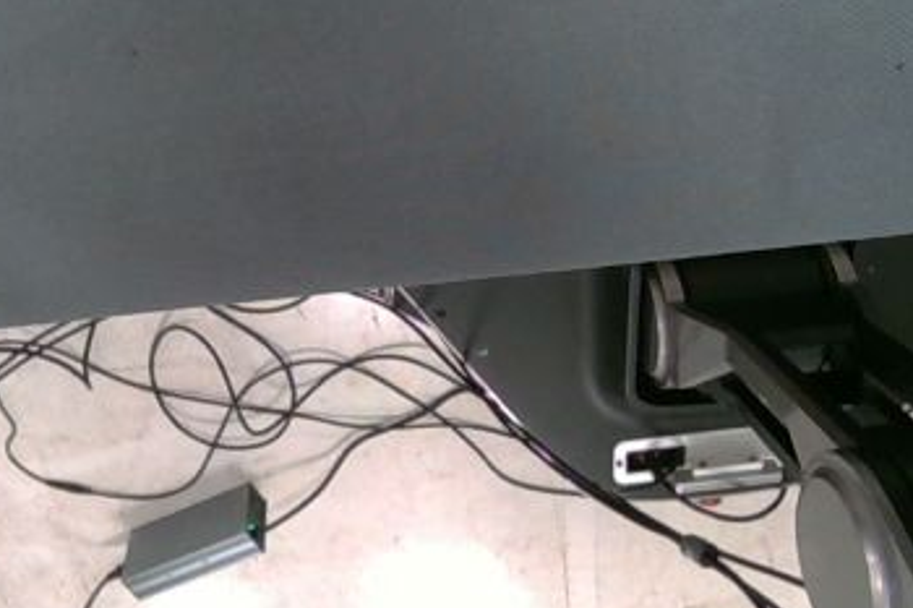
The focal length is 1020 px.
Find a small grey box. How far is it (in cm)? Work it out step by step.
Position in the image: (217, 531)
Endpoints: (124, 567), (266, 514)
Size in the image = √((266 − 124)² + (567 − 514)²) = 152 px
Real size ≈ 23.3 cm
Depth = focal length × real size / size in the image = 1020 × 23.3 / 152 = 156.4 cm
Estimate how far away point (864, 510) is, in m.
0.519
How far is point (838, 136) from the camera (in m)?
0.221
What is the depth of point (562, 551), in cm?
161.9
